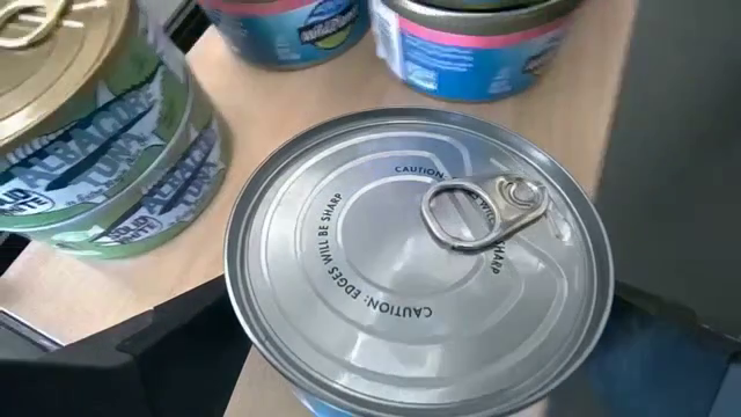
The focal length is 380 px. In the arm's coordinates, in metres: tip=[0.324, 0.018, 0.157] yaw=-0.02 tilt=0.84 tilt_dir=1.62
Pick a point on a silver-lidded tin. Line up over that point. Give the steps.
Silver-lidded tin: pixel (418, 289)
Where the gripper would land: (408, 277)
Offset right in the image ≈ 0.001 m
Offset up in the image ≈ -0.012 m
Image right, in the arm's axes = (cos(yaw), sin(yaw)) = (cos(-0.02), sin(-0.02)) = (1.000, -0.020)
Image up, in the arm's axes = (-sin(yaw), cos(yaw)) = (0.020, 1.000)
Move = offset right × image right + offset up × image up = 0.001 × (1.000, -0.020) + (-0.012) × (0.020, 1.000) = (0.001, -0.012) m
New position = tip + move = (0.324, 0.018) + (0.001, -0.012) = (0.325, 0.006) m
Length of the move = √(0.001² + (-0.012)²) = 0.012 m
Lined up already (within 0.02 m)? 0.012 < 0.02, so yes
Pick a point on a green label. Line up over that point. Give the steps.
Green label: pixel (80, 138)
Where the gripper would land: (408, 277)
Offset right in the image ≈ -0.085 m
Offset up in the image ≈ 0.028 m
Image right, in the arm's axes = (cos(yaw), sin(yaw)) = (cos(-0.02), sin(-0.02)) = (1.000, -0.020)
Image up, in the arm's axes = (-sin(yaw), cos(yaw)) = (0.020, 1.000)
Move = offset right × image right + offset up × image up = -0.085 × (1.000, -0.020) + 0.028 × (0.020, 1.000) = (-0.084, 0.030) m
New position = tip + move = (0.324, 0.018) + (-0.084, 0.030) = (0.240, 0.048) m
Length of the move = √((-0.084)² + 0.030²) = 0.089 m
Lined up already (within 0.02 m)? 0.089 ≥ 0.02, so no
